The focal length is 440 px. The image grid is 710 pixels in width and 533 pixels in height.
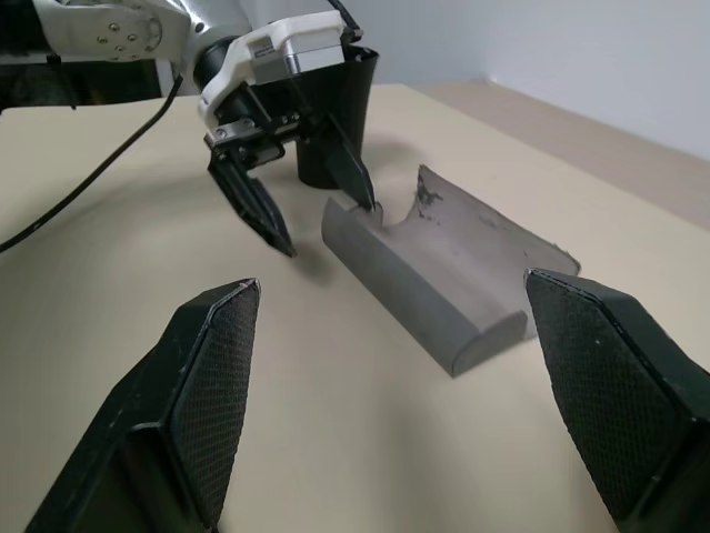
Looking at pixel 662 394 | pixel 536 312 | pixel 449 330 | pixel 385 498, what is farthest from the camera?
pixel 449 330

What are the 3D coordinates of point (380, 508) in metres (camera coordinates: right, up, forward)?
(0.010, -0.098, 0.177)

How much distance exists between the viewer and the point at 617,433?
6.8 cm

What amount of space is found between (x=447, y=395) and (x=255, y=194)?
15.8 cm

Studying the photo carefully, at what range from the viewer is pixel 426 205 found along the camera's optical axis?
0.362 meters

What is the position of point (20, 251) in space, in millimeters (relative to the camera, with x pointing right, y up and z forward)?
(-242, 11, 311)

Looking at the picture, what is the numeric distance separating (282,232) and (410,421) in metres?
0.126

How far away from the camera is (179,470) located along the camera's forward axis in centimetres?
6.0

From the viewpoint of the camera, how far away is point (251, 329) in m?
0.095

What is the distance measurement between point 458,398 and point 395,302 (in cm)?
7.2

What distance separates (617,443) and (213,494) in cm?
6.4

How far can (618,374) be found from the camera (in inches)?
2.67

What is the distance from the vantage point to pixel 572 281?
0.086m

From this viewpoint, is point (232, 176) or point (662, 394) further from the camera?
point (232, 176)

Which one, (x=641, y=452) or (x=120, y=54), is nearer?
(x=641, y=452)

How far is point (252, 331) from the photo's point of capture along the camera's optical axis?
0.095m

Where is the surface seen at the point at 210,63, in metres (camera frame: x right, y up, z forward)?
(-0.098, 0.137, 0.294)

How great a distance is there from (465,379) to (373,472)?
76 mm

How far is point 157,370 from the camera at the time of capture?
6.3 centimetres

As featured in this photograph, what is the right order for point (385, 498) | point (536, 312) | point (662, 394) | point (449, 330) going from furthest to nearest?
point (449, 330) > point (385, 498) > point (536, 312) > point (662, 394)

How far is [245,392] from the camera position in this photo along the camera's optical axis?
0.088 metres

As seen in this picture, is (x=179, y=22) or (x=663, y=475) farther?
(x=179, y=22)
